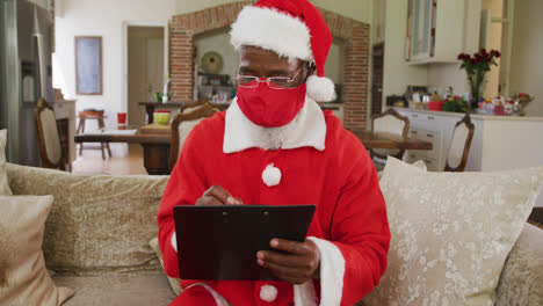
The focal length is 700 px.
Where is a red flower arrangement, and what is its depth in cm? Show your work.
Position in the image: (478, 70)
Opposite edges: (472, 104), (483, 49)
Span in pixels = √((483 - 472)² + (104 - 49)²) = 56 px
True span ≈ 35.4 cm
Depth = focal length × true span / span in pixels = 700 × 35.4 / 56 = 442.5 cm
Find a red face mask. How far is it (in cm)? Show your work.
Position in the image: (270, 104)
Opposite edges: (238, 104), (303, 103)
Span in pixels = √((303 - 238)² + (104 - 103)²) = 65 px
True span ≈ 13.1 cm
Depth = focal length × true span / span in pixels = 700 × 13.1 / 65 = 141.1 cm
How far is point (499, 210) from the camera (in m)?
1.411
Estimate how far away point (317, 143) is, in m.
1.437
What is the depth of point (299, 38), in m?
1.422
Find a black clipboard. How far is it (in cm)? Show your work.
Position in the image: (233, 238)
Opposite edges: (178, 250), (311, 219)
Span in pixels = √((311 - 178)² + (250 - 219)²) = 137 px
True span ≈ 24.7 cm
Depth = focal length × true span / span in pixels = 700 × 24.7 / 137 = 126.2 cm
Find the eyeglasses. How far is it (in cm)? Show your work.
Position in the image: (269, 81)
Opposite edges: (236, 80), (297, 75)
Span in pixels = √((297 - 236)² + (80 - 75)²) = 61 px
True span ≈ 12.4 cm
Depth = focal length × true span / span in pixels = 700 × 12.4 / 61 = 142.3 cm
